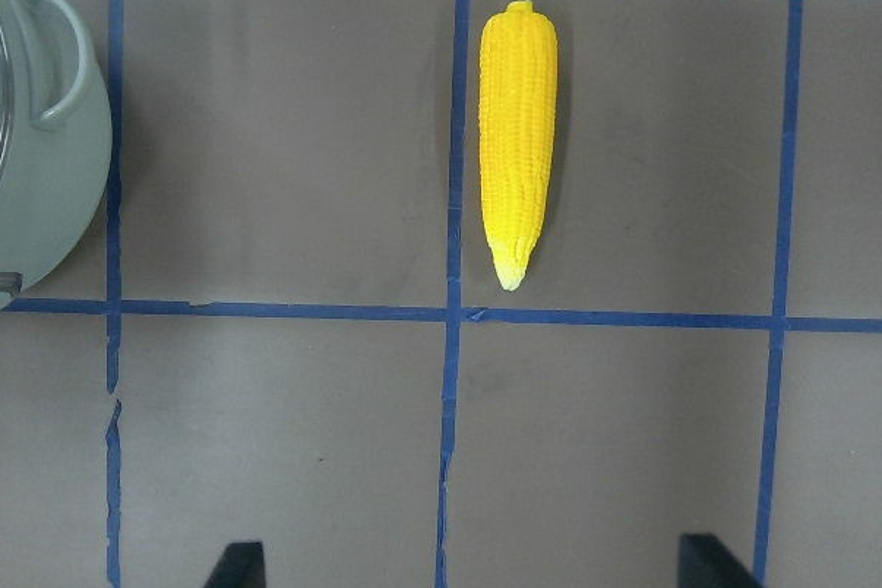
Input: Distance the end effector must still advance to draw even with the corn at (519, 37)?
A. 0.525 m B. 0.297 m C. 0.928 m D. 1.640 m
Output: B
